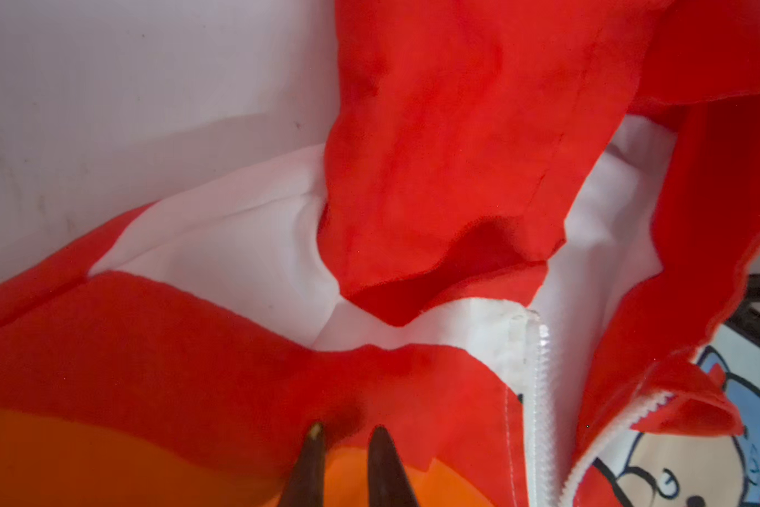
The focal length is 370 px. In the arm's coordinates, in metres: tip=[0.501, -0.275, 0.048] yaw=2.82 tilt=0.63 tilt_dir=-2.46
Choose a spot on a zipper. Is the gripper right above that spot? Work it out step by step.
Zipper: at (541, 428)
Going straight down, the gripper lands at: (326, 427)
Error right in the image ≈ 0.091 m
Error up in the image ≈ -0.017 m
Image right, in the arm's axes = (cos(yaw), sin(yaw)) = (cos(2.82), sin(2.82)) = (-0.949, 0.316)
Image up, in the arm's axes = (-sin(yaw), cos(yaw)) = (-0.316, -0.949)
Move = error right × image right + error up × image up = 0.091 × (-0.949, 0.316) + (-0.017) × (-0.316, -0.949) = (-0.081, 0.045) m
Target = tip + move = (0.501, -0.275) + (-0.081, 0.045) = (0.420, -0.230) m
Length of the move = √((-0.081)² + 0.045²) = 0.093 m
Lined up (within 0.02 m)? 0.093 ≥ 0.02, so no
